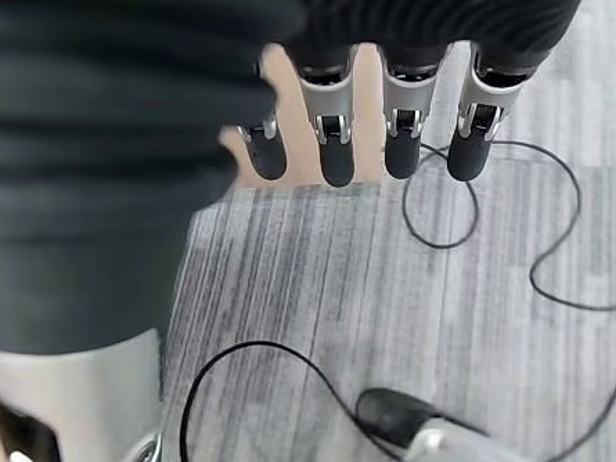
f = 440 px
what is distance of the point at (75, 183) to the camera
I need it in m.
Approximately 0.044 m.
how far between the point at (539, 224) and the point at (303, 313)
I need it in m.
Approximately 0.374 m.
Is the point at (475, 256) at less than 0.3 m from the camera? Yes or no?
No.
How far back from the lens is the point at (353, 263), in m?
Approximately 0.655 m.
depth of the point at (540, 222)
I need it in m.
Approximately 0.650 m.
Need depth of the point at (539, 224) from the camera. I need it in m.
Approximately 0.649 m.
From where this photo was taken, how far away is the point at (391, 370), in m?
Approximately 0.591 m.
